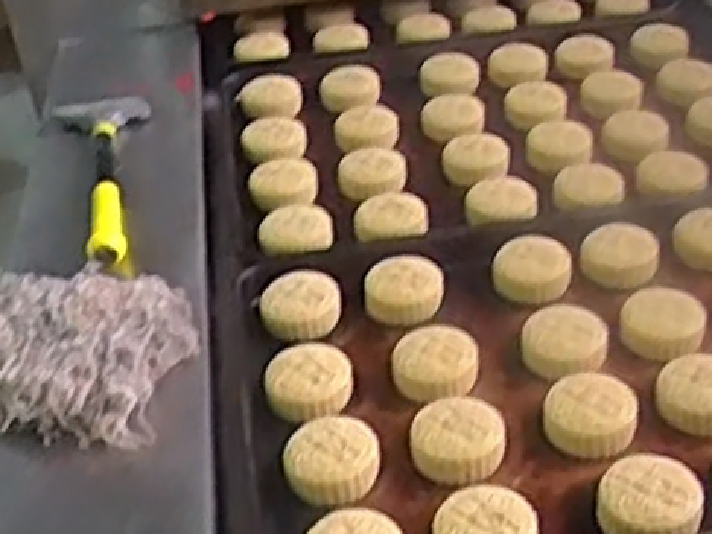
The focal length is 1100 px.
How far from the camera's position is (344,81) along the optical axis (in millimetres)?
1276

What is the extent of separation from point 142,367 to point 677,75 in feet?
2.372

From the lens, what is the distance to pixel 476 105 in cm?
120.1

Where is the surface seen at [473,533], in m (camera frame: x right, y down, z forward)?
(0.076, 0.173, 0.711)

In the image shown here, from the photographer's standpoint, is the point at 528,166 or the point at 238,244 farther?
the point at 528,166

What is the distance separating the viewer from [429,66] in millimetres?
1286

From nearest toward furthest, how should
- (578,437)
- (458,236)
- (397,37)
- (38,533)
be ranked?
(38,533) → (578,437) → (458,236) → (397,37)

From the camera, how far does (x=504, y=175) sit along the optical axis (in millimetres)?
1096

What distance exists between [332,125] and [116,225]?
303 mm

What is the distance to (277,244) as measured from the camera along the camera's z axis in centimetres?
101.9

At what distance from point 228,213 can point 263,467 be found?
0.338 meters

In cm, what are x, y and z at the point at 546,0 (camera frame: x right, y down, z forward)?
(24.9, -34.7, 141.7)

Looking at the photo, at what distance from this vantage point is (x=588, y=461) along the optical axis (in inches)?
31.46

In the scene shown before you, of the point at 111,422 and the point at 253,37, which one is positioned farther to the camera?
the point at 253,37

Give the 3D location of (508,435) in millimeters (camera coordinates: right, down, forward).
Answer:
(116, 128, 829)

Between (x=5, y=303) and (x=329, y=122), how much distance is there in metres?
0.471

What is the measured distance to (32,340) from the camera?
0.835 metres

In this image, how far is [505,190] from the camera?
106.9 centimetres

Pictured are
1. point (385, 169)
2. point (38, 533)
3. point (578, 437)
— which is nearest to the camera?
point (38, 533)

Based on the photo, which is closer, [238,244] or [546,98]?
[238,244]

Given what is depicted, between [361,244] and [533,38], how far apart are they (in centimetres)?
44.6

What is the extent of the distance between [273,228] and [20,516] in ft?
1.257

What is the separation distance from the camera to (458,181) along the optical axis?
111.0cm
